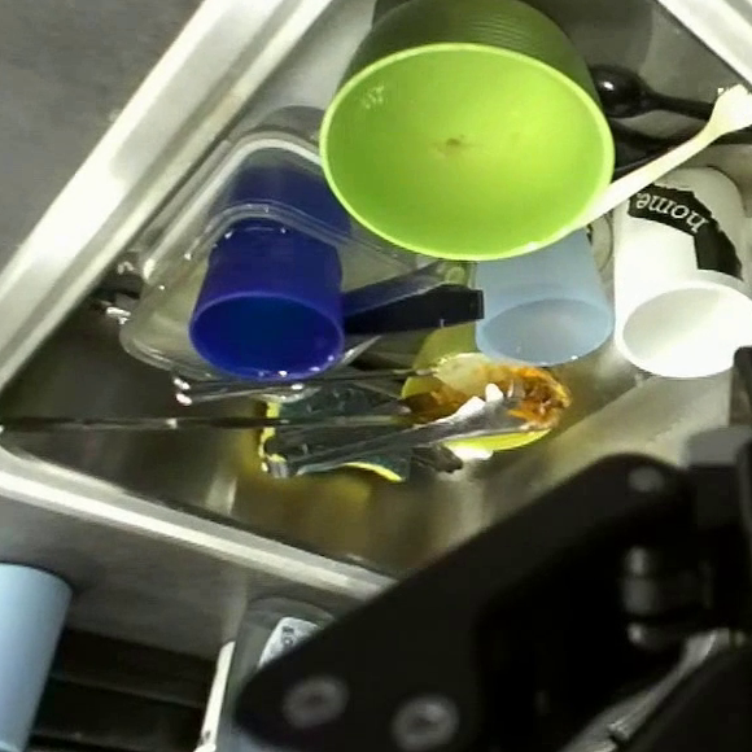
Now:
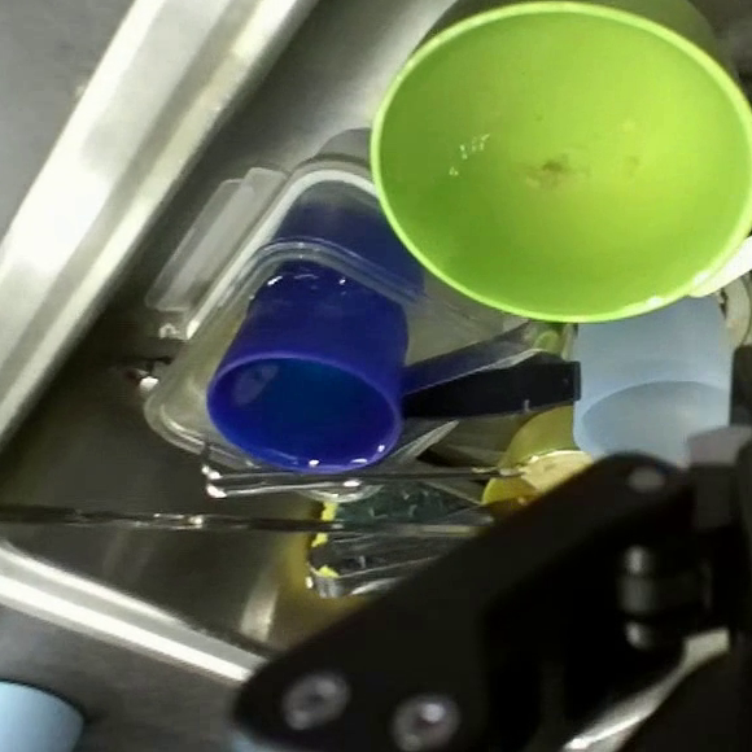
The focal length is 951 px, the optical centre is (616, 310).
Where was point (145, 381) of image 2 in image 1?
[111, 311]
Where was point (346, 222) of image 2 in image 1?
[289, 183]
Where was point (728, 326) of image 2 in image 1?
[593, 251]
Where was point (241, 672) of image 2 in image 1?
[212, 541]
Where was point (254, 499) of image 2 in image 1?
[215, 403]
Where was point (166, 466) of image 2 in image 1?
[133, 378]
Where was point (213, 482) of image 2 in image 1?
[182, 392]
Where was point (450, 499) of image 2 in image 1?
[373, 395]
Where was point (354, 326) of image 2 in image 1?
[299, 266]
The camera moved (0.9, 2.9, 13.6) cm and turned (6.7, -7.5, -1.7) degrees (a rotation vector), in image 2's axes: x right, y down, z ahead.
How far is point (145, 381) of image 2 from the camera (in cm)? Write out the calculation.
Same point in image 1: (111, 311)
Lens distortion: small
Corrected for the turn = (111, 311) rotated by (-6.7, 7.5, 1.7) degrees = (257, 407)
Disparity in x = 257 - 145 = 112 px
Pixels from centre = 257 - 616 = -359 px
Depth = (focal length · move right - pixels from centre · move ahead) / disparity = (951 · 0.9 - (-359) · 13.6) / 112 = (855.9 - (-4882.4)) / 112 = 5738.3 / 112 = 51.2 cm
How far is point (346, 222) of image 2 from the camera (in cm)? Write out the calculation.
Same point in image 1: (289, 183)
Lens distortion: small
Corrected for the turn = (289, 183) rotated by (-6.7, 7.5, 1.7) degrees = (427, 290)
Disparity in x = 427 - 346 = 81 px
Pixels from centre = 427 - 616 = -189 px
Depth = (focal length · move right - pixels from centre · move ahead) / disparity = (951 · 0.9 - (-189) · 13.6) / 81 = (855.9 - (-2570.4)) / 81 = 3426.3 / 81 = 42.3 cm
